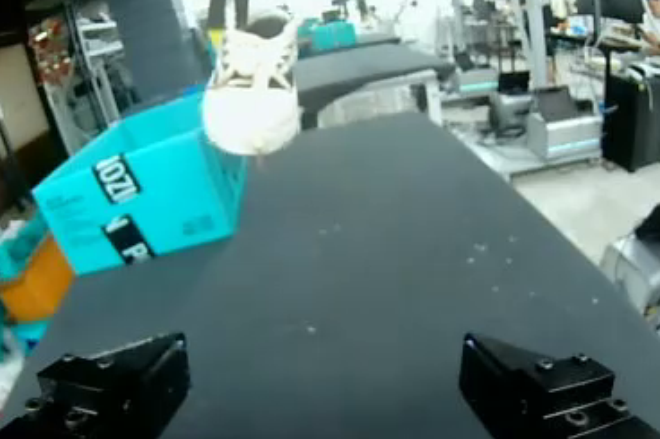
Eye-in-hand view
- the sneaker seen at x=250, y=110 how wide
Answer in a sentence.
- To fit around the sneaker seen at x=250, y=110, the fingers should spread 84 mm.
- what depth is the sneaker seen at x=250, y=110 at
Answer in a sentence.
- The depth of the sneaker seen at x=250, y=110 is 349 mm.
